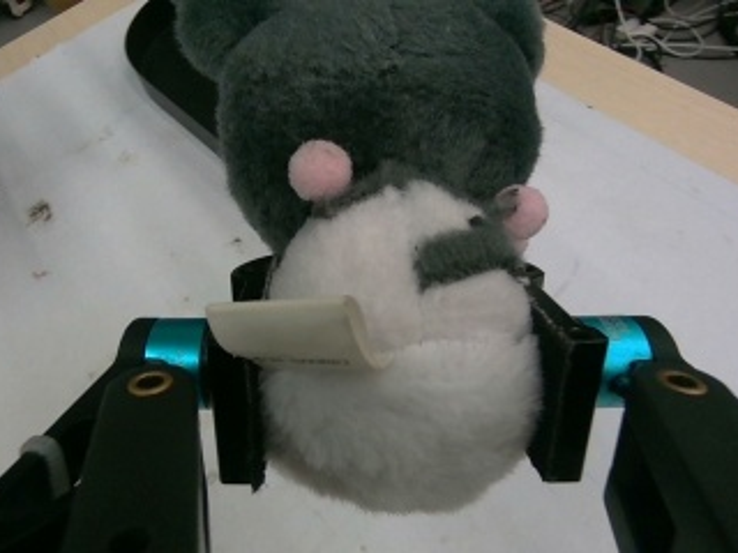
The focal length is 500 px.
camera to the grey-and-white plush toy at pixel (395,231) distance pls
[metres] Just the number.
0.067
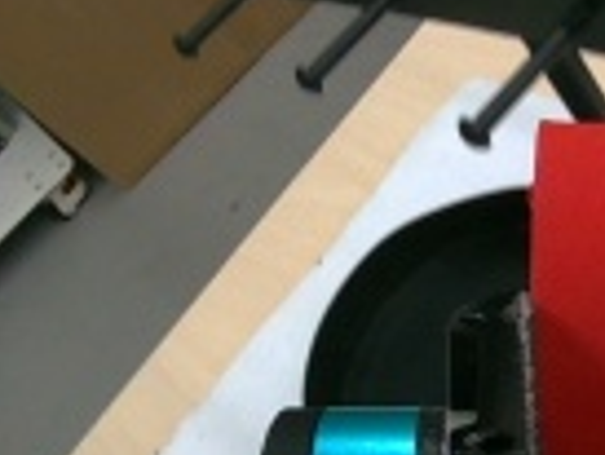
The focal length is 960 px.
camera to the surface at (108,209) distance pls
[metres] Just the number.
1.923
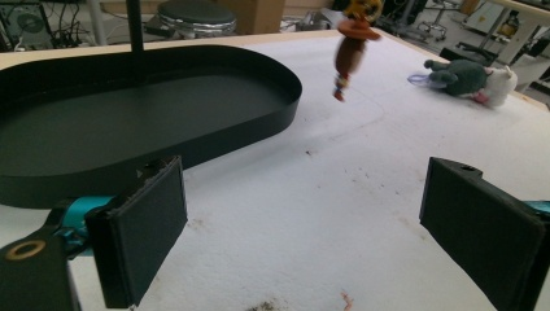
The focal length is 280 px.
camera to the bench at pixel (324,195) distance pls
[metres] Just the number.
0.240
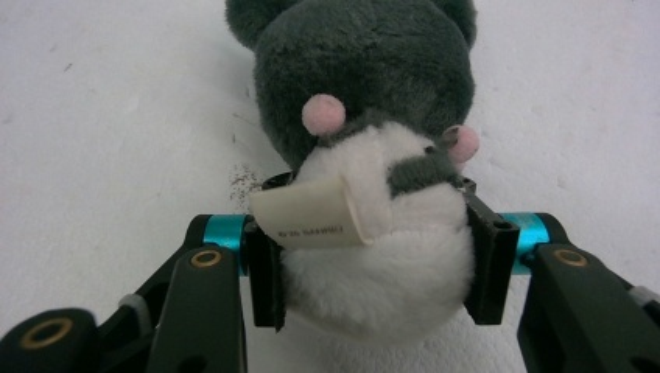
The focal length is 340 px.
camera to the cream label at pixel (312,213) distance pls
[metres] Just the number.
0.063
